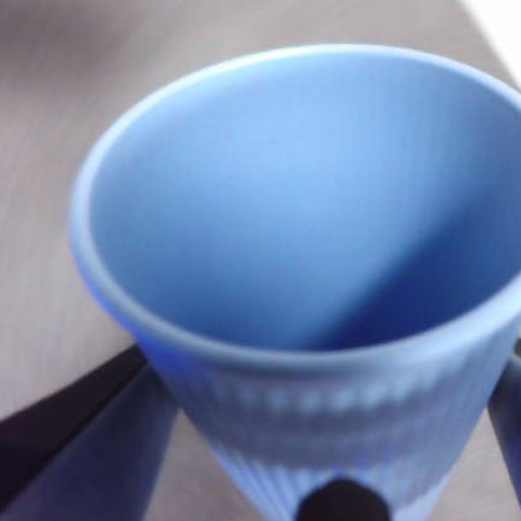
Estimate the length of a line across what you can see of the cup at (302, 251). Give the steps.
Actual size ≈ 7.6 cm
Edge pixels: (204, 434), (410, 51)
Size in pixels = sqrt((410 - 204)^2 + (434 - 51)^2) = 435 px
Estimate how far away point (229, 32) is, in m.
0.385
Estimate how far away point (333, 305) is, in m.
0.146
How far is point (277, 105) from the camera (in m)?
0.114
